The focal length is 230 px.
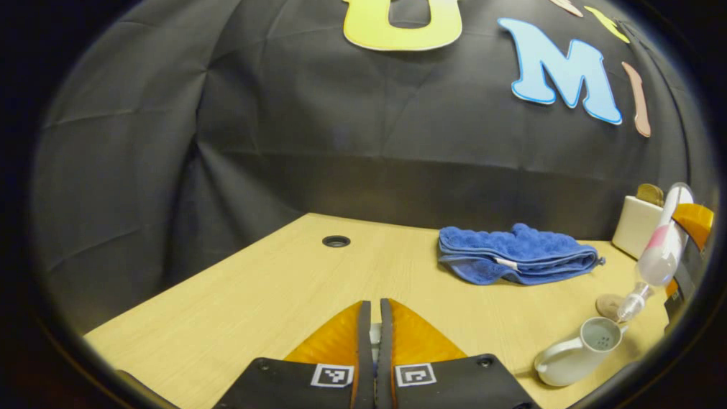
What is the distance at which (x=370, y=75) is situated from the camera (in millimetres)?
471

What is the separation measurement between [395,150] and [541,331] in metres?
0.49

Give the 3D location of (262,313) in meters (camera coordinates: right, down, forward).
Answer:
(-0.138, 0.167, 0.257)

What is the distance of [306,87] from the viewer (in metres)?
0.51

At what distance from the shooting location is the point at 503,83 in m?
0.40

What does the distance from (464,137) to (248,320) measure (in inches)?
21.82

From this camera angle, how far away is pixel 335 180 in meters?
0.58

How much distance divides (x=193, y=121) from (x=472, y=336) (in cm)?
86.9

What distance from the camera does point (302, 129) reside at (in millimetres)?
543

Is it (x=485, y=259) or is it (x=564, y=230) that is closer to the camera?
(x=485, y=259)

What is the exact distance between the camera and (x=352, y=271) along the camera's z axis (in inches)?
15.20

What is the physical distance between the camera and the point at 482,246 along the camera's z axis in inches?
15.06

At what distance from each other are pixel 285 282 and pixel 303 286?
34mm

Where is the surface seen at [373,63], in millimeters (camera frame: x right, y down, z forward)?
(21, -388, 462)

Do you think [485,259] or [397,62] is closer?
[485,259]

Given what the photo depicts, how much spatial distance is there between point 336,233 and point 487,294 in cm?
37.6

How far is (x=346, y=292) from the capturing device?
1.053 ft

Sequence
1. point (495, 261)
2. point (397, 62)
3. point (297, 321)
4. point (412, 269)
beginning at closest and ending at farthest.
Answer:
1. point (297, 321)
2. point (495, 261)
3. point (412, 269)
4. point (397, 62)

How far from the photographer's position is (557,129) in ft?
1.25

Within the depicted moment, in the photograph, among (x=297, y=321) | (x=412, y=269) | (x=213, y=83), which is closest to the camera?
(x=297, y=321)

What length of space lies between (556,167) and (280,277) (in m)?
0.65

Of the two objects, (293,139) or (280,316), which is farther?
(293,139)

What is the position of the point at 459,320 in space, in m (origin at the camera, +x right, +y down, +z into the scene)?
(0.126, 0.176, 0.251)
